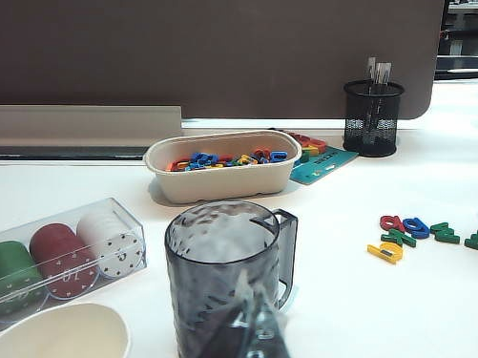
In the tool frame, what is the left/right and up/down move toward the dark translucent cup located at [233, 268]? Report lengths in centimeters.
Left 2.9 cm, then down 12.4 cm.
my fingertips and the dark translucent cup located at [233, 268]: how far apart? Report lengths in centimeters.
About 17.0 cm.
